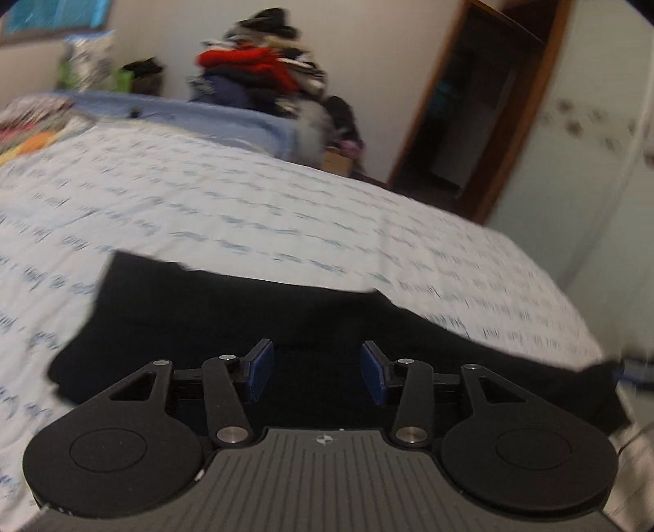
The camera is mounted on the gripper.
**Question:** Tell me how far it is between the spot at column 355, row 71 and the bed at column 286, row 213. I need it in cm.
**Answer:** 221.7 cm or so.

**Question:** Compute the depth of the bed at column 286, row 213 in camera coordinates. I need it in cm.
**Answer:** Maybe 47.8 cm.

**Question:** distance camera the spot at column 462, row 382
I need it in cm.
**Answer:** 8.5 cm, roughly.

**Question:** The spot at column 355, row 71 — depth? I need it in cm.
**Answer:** I'd estimate 204.2 cm.

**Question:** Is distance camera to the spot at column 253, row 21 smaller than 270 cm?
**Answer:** Yes

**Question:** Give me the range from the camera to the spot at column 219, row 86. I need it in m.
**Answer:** It's roughly 1.516 m from the lens.

